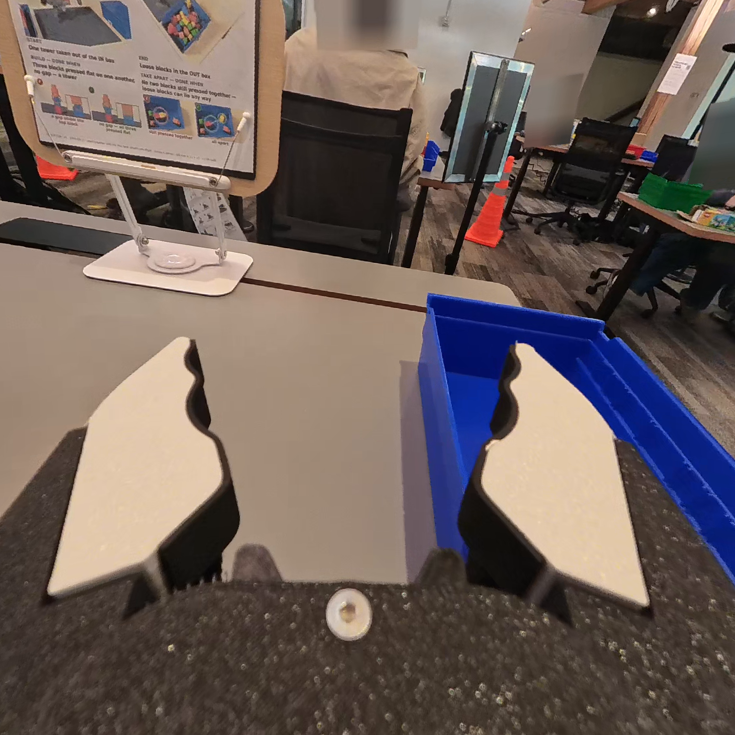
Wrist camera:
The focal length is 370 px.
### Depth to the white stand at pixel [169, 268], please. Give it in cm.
57.2 centimetres

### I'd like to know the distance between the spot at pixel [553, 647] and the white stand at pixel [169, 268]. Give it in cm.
65.4 centimetres

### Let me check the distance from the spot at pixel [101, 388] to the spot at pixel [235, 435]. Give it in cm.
15.4 centimetres

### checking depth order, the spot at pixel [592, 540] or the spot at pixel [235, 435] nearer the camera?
the spot at pixel [592, 540]

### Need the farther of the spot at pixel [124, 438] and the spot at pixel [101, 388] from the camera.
the spot at pixel [101, 388]

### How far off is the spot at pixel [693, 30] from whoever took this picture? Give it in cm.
466.0 centimetres

